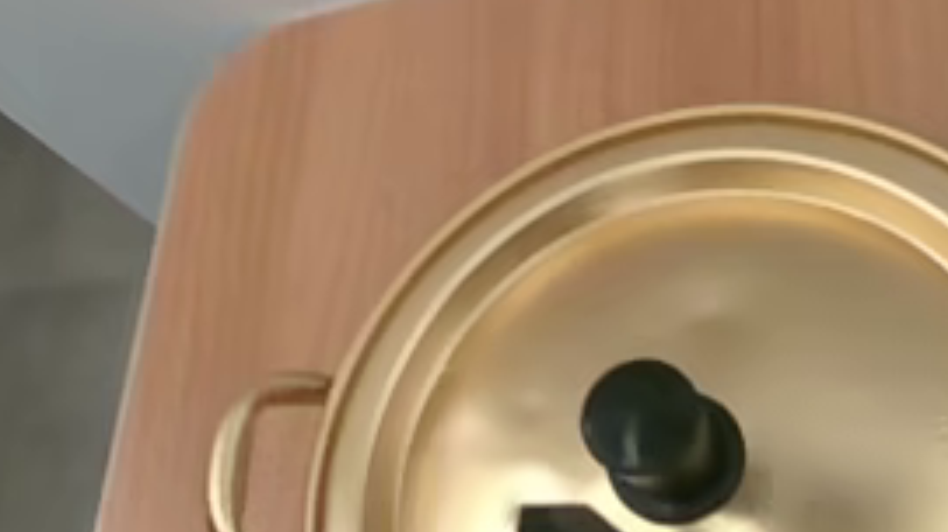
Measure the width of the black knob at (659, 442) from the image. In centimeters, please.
3 centimeters
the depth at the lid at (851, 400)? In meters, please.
0.26 meters
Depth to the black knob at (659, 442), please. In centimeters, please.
25 centimeters
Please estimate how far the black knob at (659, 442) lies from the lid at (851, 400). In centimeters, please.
4 centimeters
